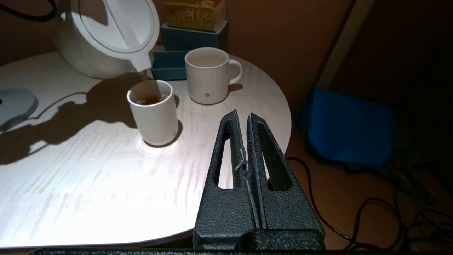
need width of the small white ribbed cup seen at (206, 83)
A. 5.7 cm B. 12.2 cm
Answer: B. 12.2 cm
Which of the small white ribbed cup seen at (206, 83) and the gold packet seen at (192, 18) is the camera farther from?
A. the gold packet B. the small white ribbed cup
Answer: A. the gold packet
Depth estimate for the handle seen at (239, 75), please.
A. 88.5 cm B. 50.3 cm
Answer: B. 50.3 cm
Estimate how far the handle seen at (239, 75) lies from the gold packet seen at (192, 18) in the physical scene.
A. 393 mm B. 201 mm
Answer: B. 201 mm
